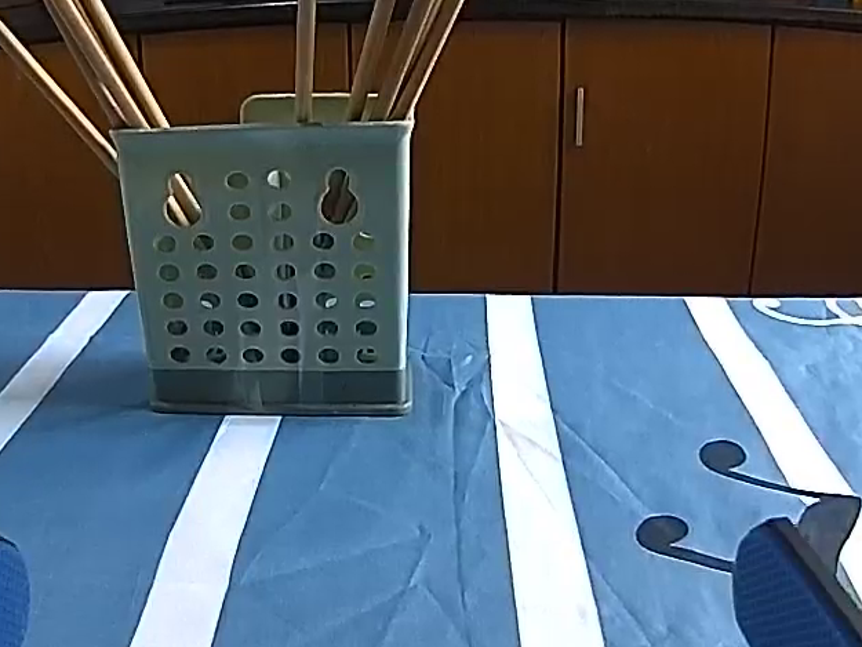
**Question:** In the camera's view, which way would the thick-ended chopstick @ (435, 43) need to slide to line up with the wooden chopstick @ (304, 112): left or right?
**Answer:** left

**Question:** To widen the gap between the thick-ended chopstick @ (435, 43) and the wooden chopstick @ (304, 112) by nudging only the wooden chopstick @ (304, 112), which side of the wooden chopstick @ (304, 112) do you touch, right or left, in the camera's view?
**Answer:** right

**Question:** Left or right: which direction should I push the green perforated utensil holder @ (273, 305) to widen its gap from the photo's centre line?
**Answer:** left

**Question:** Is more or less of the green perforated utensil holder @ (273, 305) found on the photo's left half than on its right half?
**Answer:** more

